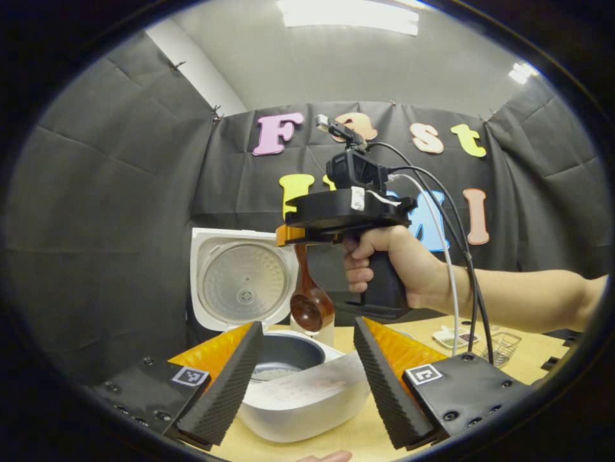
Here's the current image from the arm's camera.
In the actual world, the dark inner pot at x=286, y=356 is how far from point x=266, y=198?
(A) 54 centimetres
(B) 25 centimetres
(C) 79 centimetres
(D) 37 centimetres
C
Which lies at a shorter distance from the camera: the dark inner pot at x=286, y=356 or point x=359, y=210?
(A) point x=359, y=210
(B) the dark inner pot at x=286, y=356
A
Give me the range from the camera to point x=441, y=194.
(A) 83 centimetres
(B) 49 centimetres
A
